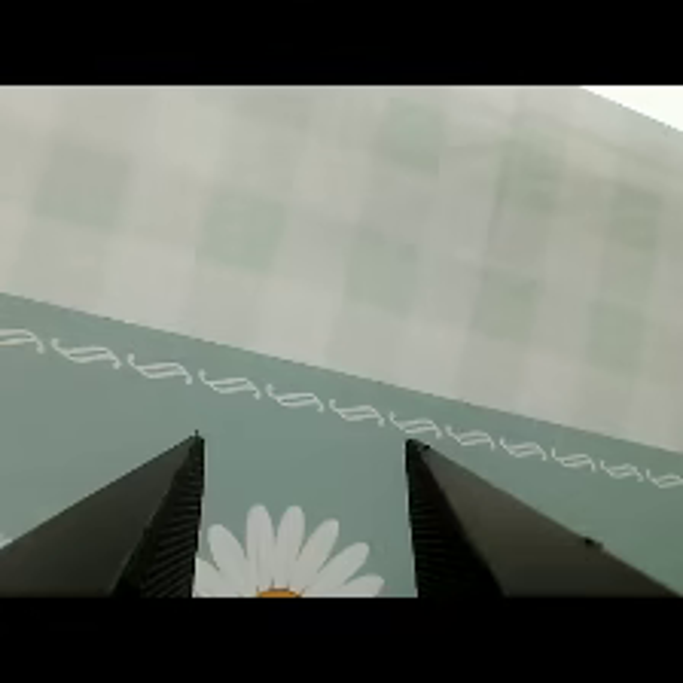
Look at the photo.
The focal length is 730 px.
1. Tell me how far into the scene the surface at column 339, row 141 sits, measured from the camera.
390 millimeters
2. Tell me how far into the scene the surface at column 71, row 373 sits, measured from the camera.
337 millimeters
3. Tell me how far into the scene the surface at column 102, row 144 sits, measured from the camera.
350 millimeters
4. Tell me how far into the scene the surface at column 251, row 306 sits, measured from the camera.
367 millimeters
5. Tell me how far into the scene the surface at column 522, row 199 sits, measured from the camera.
423 millimeters
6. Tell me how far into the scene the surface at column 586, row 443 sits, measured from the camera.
424 millimeters
